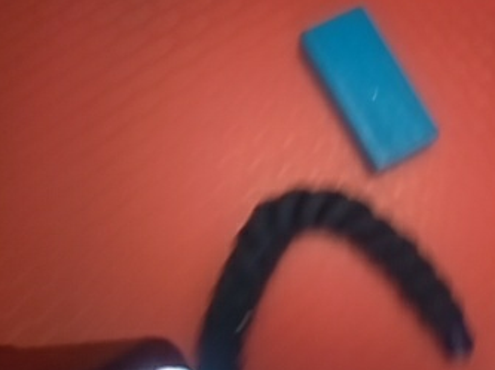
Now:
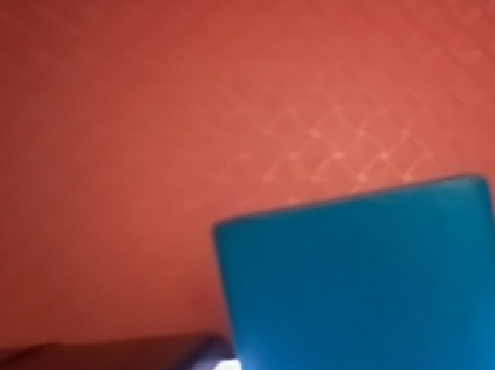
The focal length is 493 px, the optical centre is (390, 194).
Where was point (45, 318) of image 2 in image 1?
[159, 192]
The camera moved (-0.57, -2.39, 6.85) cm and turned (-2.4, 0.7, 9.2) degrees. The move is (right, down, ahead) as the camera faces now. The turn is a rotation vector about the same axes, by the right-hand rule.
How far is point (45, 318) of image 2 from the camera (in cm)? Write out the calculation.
Same point in image 1: (159, 192)
Lens distortion: too large to triangulate
Depth by eye ≈ 11.2 cm
